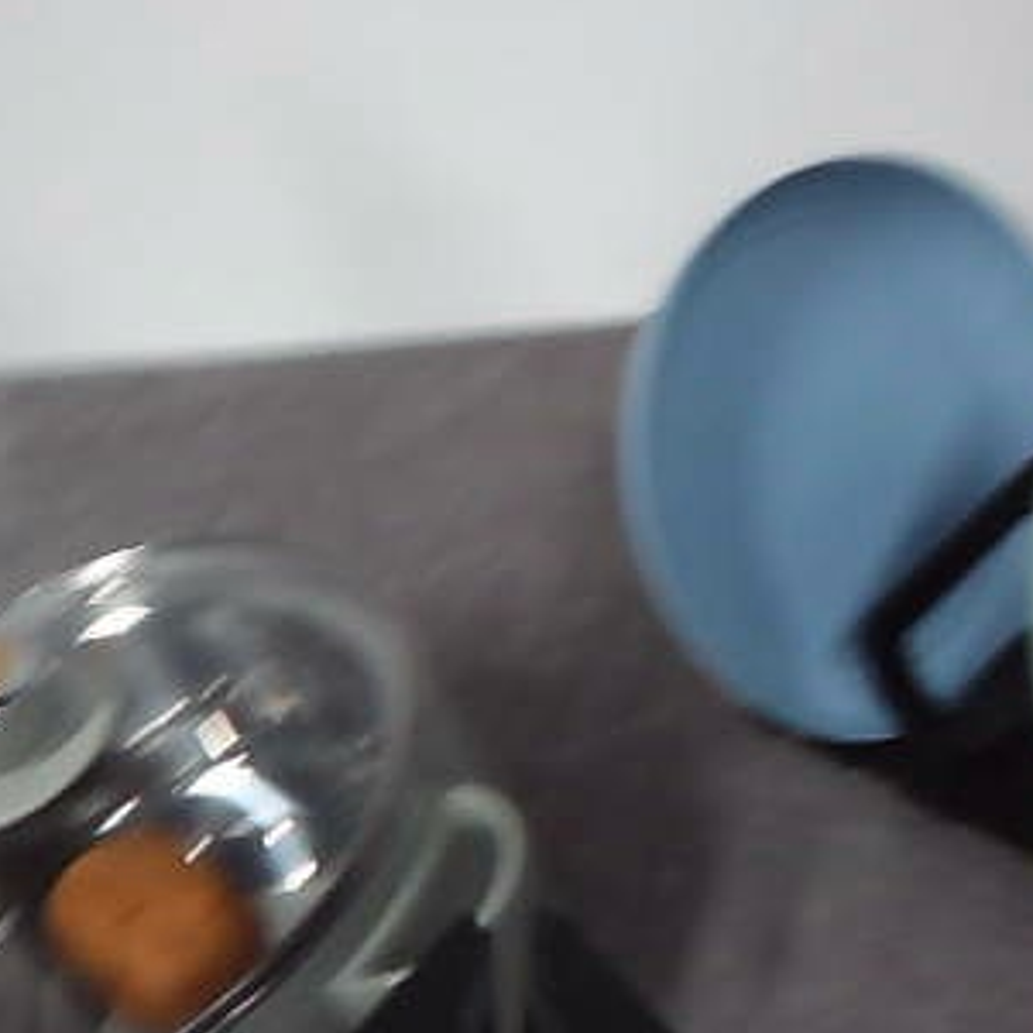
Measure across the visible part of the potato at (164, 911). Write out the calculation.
Actual size ~ 5.6 cm
Edges: (86, 982), (219, 863)
Size in the image = sqrt((219 - 86)**2 + (982 - 863)**2) = 178 px
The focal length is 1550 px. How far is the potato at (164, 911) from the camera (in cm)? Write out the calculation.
Distance = focal length * actual size / size in the image = 1550 * 5.6 / 178 = 48.8 cm
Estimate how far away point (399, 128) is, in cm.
84.0
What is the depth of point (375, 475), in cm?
83.1
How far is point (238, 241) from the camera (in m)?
0.937
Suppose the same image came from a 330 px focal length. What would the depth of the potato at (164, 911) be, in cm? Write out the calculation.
Distance = focal length * actual size / size in the image = 330 * 5.6 / 178 = 10.4 cm
